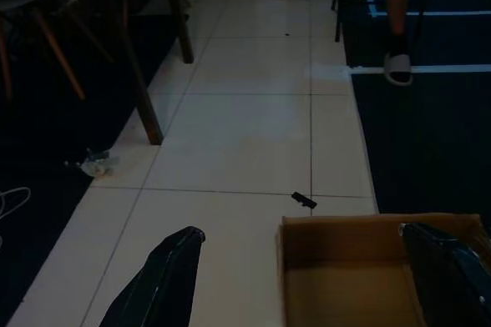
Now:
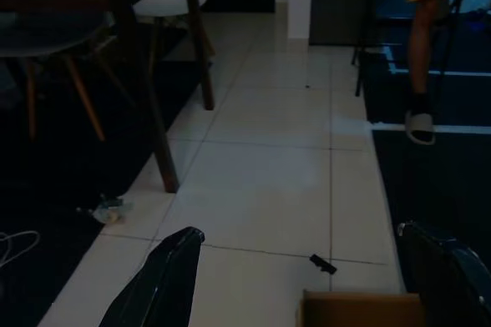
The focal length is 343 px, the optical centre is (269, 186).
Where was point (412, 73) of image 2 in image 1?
[390, 16]
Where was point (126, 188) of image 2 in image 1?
[112, 142]
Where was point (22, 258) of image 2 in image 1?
[16, 212]
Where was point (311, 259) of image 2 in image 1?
[292, 196]
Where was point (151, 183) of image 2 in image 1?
[136, 137]
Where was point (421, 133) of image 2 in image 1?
[399, 74]
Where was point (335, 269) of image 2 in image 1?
[315, 204]
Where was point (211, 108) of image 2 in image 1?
[191, 61]
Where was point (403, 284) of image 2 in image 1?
[378, 209]
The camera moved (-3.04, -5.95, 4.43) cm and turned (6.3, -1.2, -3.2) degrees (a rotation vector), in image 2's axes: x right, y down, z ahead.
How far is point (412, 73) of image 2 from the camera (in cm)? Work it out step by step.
Same point in image 1: (390, 16)
Lens distortion: small
With the camera's turn undone = (390, 16) rotated by (-6.3, 1.2, 3.2) degrees = (400, 66)
Shift in x = 400 − 412 = -12 px
Pixels from centre = 400 − 269 = 131 px
Depth = (focal length × move right − pixels from centre × move ahead) / shift = (343 × (-3.04) − 131 × 4.43) / (-12) = (-1042.72 − 580.33) / (-12) = -1623.05 / (-12) = 135.3 cm
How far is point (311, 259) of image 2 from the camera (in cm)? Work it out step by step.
Same point in image 1: (292, 196)
Lens distortion: small
With the camera's turn undone = (292, 196) rotated by (-6.3, 1.2, 3.2) degrees = (298, 236)
Shift in y = 236 − 259 = -23 px
Pixels from centre = 236 − 186 = 50 px
Depth = (focal length × move down − pixels from centre × move ahead) / shift = (343 × (-5.95) − 50 × 4.43) / (-23) = (-2040.85 − 221.5) / (-23) = -2262.35 / (-23) = 98.4 cm
